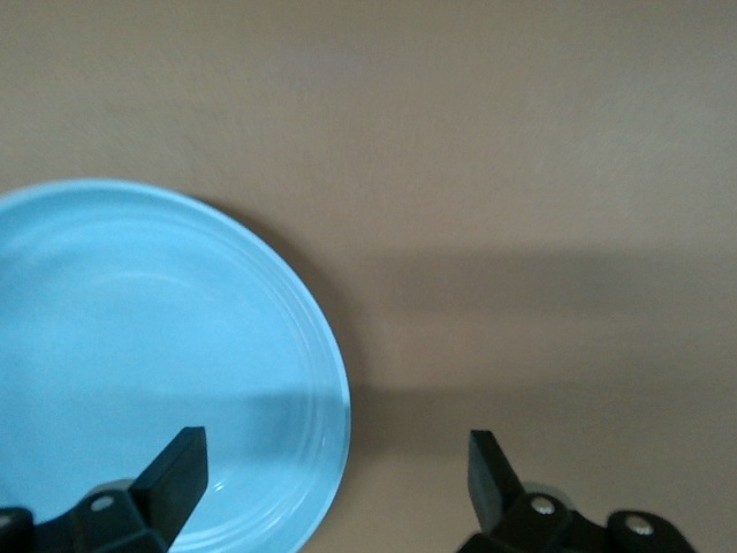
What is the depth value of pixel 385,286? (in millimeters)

208 millimeters

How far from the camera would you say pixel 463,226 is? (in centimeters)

20.3 centimeters

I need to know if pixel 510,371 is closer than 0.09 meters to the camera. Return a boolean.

false

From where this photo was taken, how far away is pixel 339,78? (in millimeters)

193 millimeters

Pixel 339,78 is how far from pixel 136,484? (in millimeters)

167 millimeters

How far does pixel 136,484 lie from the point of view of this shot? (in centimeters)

11.4 centimeters

